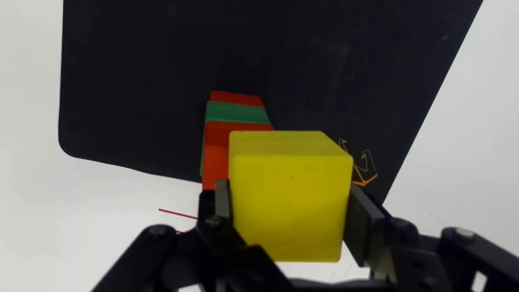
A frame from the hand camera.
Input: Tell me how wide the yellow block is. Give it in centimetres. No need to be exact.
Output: 5
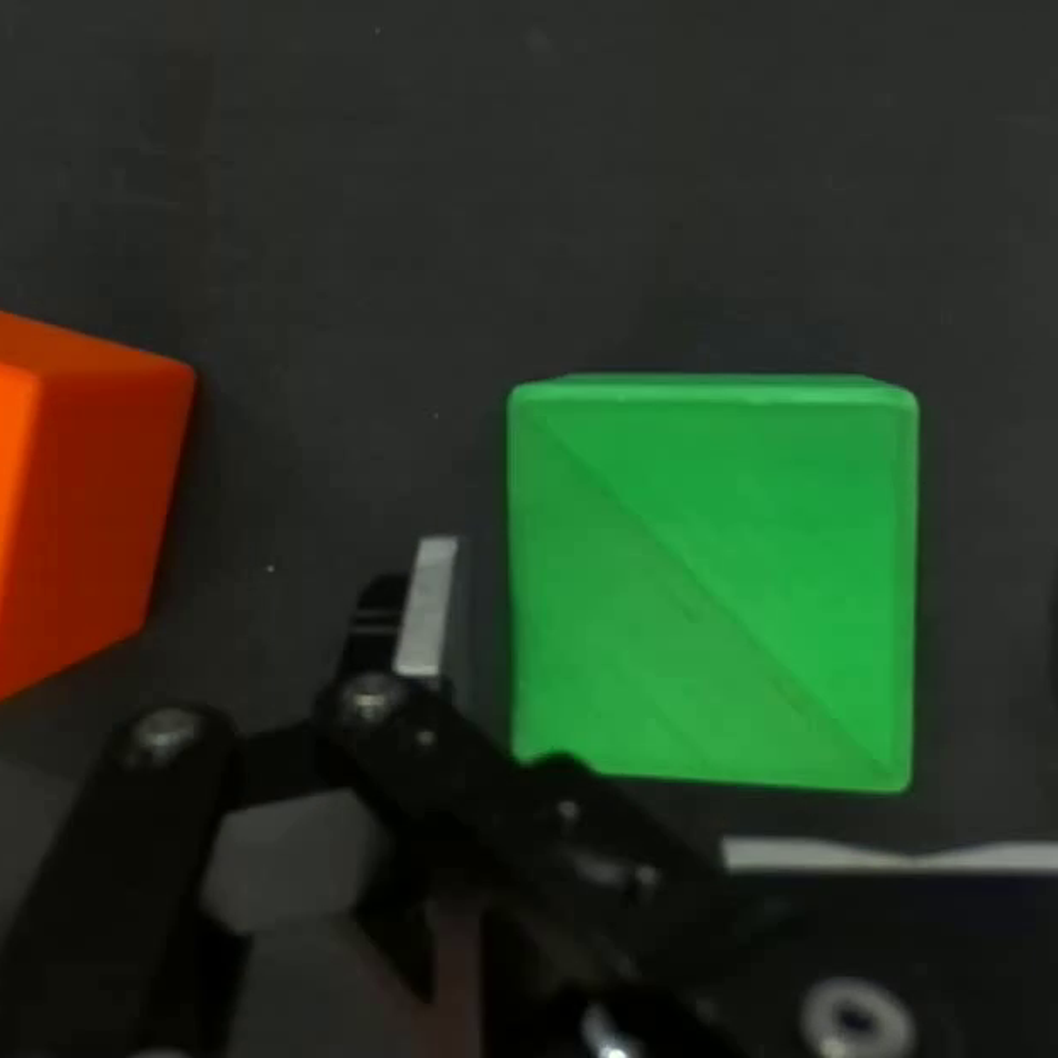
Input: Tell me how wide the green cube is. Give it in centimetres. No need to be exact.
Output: 5
